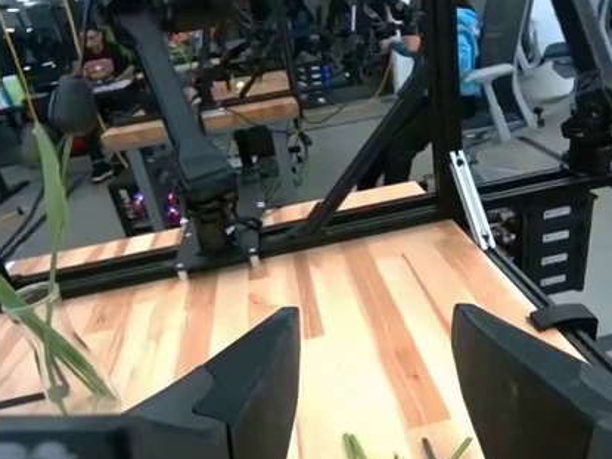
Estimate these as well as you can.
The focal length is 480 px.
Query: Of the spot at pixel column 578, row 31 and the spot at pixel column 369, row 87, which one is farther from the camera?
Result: The spot at pixel column 369, row 87.
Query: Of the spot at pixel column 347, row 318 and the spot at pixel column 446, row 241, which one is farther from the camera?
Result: The spot at pixel column 446, row 241.
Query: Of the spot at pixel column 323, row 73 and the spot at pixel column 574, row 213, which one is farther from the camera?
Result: The spot at pixel column 323, row 73.
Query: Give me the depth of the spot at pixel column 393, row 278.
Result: 61.3 cm.
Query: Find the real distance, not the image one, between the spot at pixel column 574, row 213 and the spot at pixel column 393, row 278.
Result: 35.5 cm.
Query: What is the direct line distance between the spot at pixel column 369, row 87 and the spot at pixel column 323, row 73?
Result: 26.0 cm.
